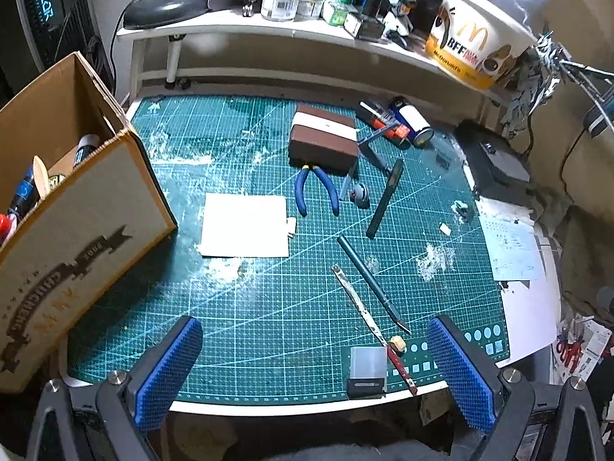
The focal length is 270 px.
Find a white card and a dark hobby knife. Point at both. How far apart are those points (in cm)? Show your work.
White card: pixel (245, 225), depth ≈ 29.9 cm
Dark hobby knife: pixel (373, 282), depth ≈ 30.2 cm
Gap in the image plane ≈ 15.9 cm
Depth gap = 30.2 − 29.9 = 0.3 cm
Total distance = √(gap in the image plane² + depth gap²) = √(15.9² + 0.3²) = 15.9 cm
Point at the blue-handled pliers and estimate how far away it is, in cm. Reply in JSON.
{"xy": [299, 192], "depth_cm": 32.6}
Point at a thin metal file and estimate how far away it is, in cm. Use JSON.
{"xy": [359, 303], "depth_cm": 28.9}
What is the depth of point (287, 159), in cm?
35.3
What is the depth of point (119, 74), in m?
0.346
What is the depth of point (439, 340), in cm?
9.3
